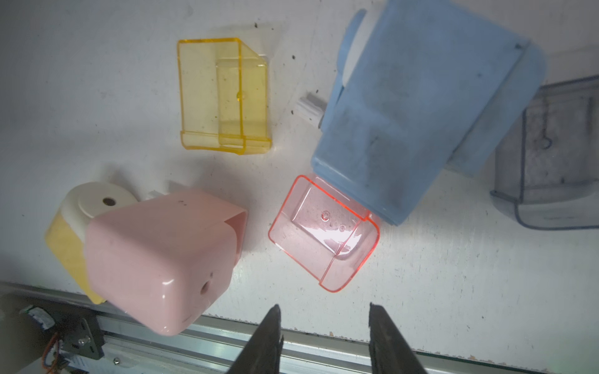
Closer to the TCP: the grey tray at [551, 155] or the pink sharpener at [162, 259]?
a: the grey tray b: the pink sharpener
b
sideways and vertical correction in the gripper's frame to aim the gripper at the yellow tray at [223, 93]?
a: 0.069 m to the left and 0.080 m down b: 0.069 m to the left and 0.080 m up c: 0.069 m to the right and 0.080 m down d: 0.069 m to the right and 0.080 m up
b
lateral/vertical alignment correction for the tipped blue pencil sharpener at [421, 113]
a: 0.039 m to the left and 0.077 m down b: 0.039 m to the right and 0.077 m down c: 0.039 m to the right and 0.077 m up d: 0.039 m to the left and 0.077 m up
c
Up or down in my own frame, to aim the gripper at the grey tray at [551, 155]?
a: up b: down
a
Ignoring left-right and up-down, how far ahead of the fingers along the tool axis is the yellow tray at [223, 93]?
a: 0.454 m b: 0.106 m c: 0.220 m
b
